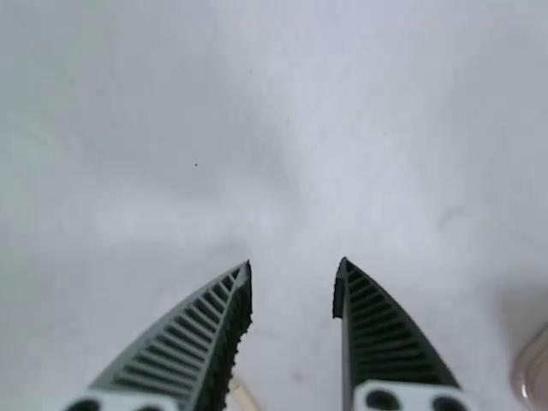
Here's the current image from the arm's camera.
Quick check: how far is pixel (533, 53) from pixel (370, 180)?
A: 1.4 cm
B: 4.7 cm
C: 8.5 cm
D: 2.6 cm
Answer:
C
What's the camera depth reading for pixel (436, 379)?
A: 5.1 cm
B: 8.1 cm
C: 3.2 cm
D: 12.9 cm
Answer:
B
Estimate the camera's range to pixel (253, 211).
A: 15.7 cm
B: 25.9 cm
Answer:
A
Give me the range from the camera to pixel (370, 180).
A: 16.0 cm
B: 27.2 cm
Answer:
A
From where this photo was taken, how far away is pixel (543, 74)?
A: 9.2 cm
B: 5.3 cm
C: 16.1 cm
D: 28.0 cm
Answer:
C
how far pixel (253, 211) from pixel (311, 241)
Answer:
2.7 cm
